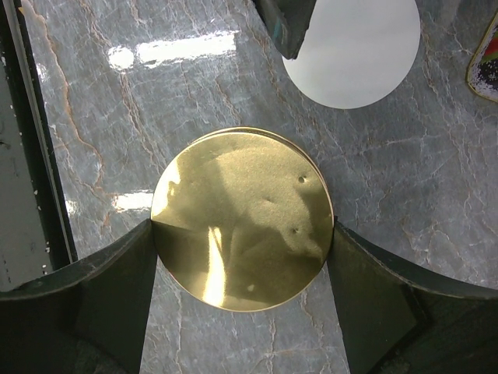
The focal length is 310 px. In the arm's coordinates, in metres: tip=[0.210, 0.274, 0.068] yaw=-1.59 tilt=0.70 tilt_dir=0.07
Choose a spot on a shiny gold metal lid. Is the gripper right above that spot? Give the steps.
Shiny gold metal lid: pixel (243, 217)
Where the gripper would land: (243, 230)
Error right in the picture ≈ 0.001 m
Error up in the picture ≈ 0.011 m
Picture right, in the arm's axes = (cos(yaw), sin(yaw)) = (cos(-1.59), sin(-1.59)) = (-0.019, -1.000)
Picture up, in the arm's axes = (-sin(yaw), cos(yaw)) = (1.000, -0.019)
Move = error right × picture right + error up × picture up = 0.001 × (-0.019, -1.000) + 0.011 × (1.000, -0.019) = (0.011, -0.001) m
Target = tip + move = (0.210, 0.274) + (0.011, -0.001) = (0.221, 0.273) m
Length of the move = √(0.011² + (-0.001)²) = 0.011 m
Lined up (within 0.02 m)? 0.011 < 0.02, so yes
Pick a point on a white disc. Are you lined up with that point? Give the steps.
White disc: pixel (360, 44)
Where the gripper would land: (243, 230)
Error right in the picture ≈ 0.066 m
Error up in the picture ≈ 0.099 m
Picture right, in the arm's axes = (cos(yaw), sin(yaw)) = (cos(-1.59), sin(-1.59)) = (-0.019, -1.000)
Picture up, in the arm's axes = (-sin(yaw), cos(yaw)) = (1.000, -0.019)
Move = error right × picture right + error up × picture up = 0.066 × (-0.019, -1.000) + 0.099 × (1.000, -0.019) = (0.098, -0.068) m
Target = tip + move = (0.210, 0.274) + (0.098, -0.068) = (0.308, 0.206) m
Length of the move = √(0.098² + (-0.068)²) = 0.119 m
Lined up (within 0.02 m)? 0.119 ≥ 0.02, so no
